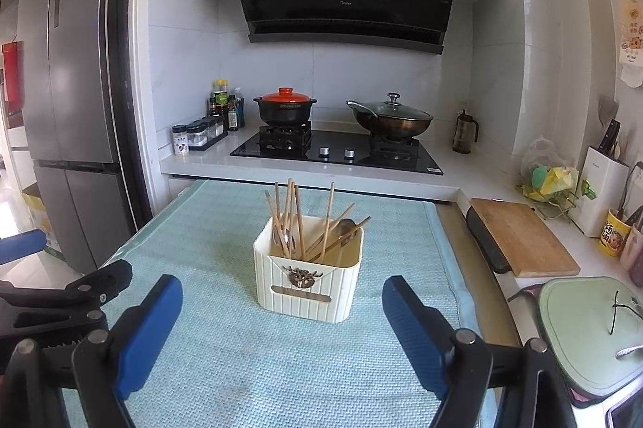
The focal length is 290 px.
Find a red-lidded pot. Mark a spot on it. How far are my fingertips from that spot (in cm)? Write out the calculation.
Where the fingertips would meet: pixel (283, 276), depth ≈ 12.9 cm
Red-lidded pot: pixel (284, 106), depth ≈ 102.7 cm
Ahead = object depth - fingertip depth = 102.7 - 12.9 = 89.8 cm
Right of the fingertips ≈ 1.2 cm
Down from the fingertips ≈ -37.6 cm
Straight-line distance = √(ahead² + right² + down²) = √(89.8² + 1.2² + (-37.6)²) = 97.4 cm
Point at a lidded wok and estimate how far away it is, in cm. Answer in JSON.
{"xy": [390, 118], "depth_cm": 89.2}
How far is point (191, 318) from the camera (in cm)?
44.3
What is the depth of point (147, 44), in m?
0.782
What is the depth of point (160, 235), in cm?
66.3
